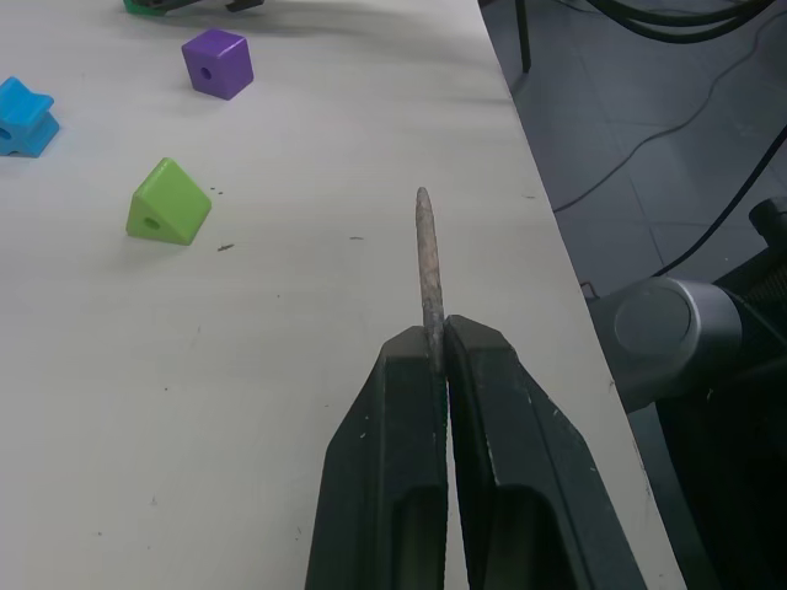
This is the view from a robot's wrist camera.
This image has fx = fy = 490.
the purple block seen at (217,55)_width (cm) ... 3.8
the lime green block seen at (170,208) width, estimated (cm) ... 3.1
closest between the lime green block seen at (170,208) and the purple block seen at (217,55) ... lime green block
